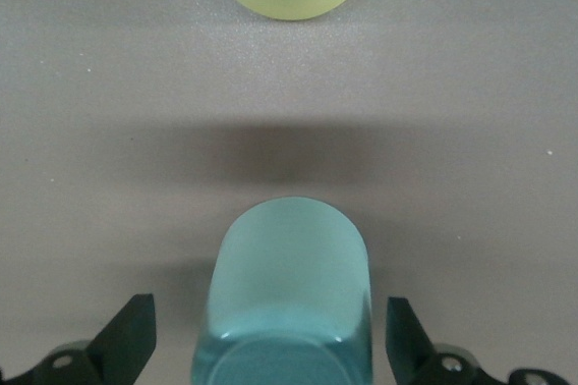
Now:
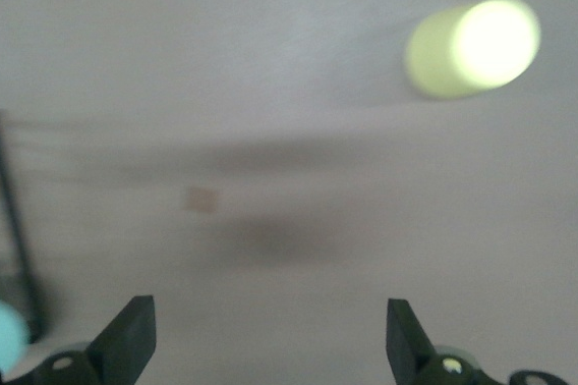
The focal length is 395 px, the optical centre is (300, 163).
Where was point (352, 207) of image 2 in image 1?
[101, 219]
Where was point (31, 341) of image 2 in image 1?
out of view
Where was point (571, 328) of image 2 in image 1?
out of view
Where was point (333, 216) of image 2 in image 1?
[66, 233]
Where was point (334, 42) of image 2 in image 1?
out of view
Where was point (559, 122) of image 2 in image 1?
[503, 89]
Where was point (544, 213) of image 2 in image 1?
[465, 262]
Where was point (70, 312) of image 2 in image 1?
out of view
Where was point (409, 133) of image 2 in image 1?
[206, 87]
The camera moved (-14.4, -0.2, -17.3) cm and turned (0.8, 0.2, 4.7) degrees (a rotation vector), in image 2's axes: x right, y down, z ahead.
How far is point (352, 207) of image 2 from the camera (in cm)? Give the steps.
Same point in image 1: (101, 219)
Lens distortion: small
With the camera's turn undone = (101, 219) rotated by (-0.8, -0.2, -4.7) degrees = (104, 241)
Shift in x = 104 − 352 = -248 px
Pixels from centre = 104 − 300 = -196 px
Depth = (focal length × move right − pixels from centre × move ahead) / shift = (395 × (-14.4) − (-196) × (-17.3)) / (-248) = (-5688 − 3390.8) / (-248) = -9078.8 / (-248) = 36.6 cm
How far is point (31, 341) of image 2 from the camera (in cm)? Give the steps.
Same point in image 1: out of view, so can't triangulate
Estimated depth ≈ 38.6 cm
